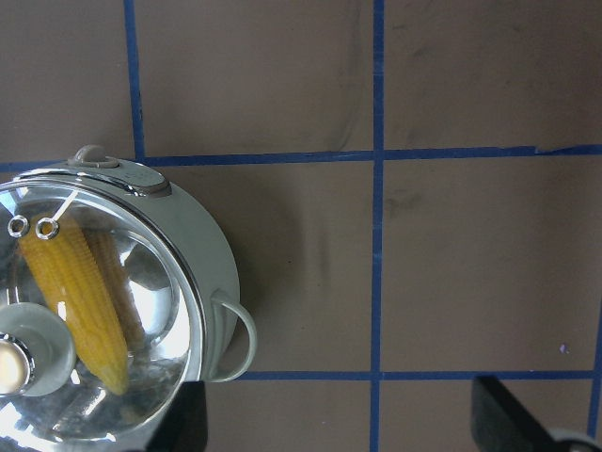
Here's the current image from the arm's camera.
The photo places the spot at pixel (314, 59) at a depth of 0.421 m.
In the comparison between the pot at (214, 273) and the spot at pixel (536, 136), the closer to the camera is the pot at (214, 273).
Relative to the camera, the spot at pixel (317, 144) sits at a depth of 0.435 m.
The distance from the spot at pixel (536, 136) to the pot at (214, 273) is 0.332 m.
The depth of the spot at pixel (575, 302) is 0.449 m.
